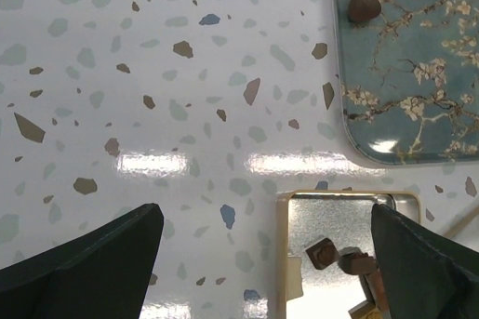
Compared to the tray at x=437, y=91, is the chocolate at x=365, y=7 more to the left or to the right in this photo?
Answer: left
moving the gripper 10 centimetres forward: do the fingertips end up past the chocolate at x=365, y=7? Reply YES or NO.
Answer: NO.
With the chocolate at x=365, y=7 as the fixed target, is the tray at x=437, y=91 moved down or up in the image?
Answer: up
